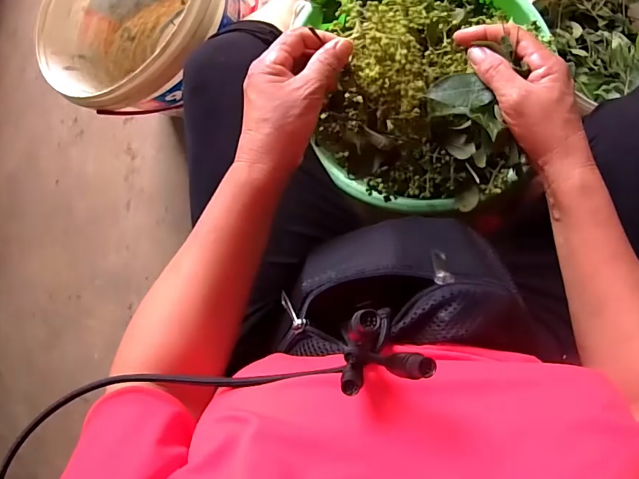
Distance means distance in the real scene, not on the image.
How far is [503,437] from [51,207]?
1047 mm

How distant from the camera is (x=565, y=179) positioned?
29.7 cm

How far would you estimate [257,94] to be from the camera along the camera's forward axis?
33.7 centimetres

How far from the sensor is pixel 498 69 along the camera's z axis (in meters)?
0.304

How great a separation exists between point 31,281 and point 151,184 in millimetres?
413

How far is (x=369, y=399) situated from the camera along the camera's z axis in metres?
0.224

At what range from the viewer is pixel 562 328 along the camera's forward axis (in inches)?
13.55

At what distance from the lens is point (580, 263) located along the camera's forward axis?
0.303 m

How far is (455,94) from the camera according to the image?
331 mm

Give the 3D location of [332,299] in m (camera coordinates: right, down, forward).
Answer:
(0.010, 0.044, 0.325)

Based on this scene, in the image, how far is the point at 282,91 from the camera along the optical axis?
33.2cm

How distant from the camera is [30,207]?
3.034ft

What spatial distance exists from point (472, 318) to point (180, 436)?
0.200 meters

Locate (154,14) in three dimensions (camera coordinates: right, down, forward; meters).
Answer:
(-0.337, -0.449, 0.769)

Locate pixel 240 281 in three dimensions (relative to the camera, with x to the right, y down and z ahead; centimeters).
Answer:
(-6.1, 3.2, 34.0)
